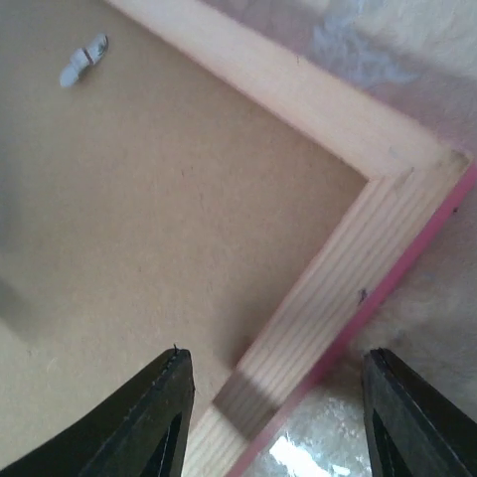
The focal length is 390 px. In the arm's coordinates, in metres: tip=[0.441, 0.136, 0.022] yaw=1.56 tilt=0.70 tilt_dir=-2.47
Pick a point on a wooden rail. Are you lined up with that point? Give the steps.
Wooden rail: pixel (336, 288)
Spot straight below the gripper: (283, 369)
Gap right in the picture ≈ 0.014 m
Gap up in the picture ≈ 0.020 m
Picture right, in the arm's axes = (cos(yaw), sin(yaw)) = (cos(1.56), sin(1.56)) = (0.011, 1.000)
Picture up, in the arm's axes = (-sin(yaw), cos(yaw)) = (-1.000, 0.011)
Move = gap right * picture right + gap up * picture up = 0.014 * (0.011, 1.000) + 0.020 * (-1.000, 0.011) = (-0.020, 0.014) m
New position = tip + move = (0.441, 0.136) + (-0.020, 0.014) = (0.421, 0.150) m
Distance to move = sqrt((-0.020)^2 + 0.014^2) = 0.024 m
Lined up (within 0.02 m)? 0.024 >= 0.02, so no
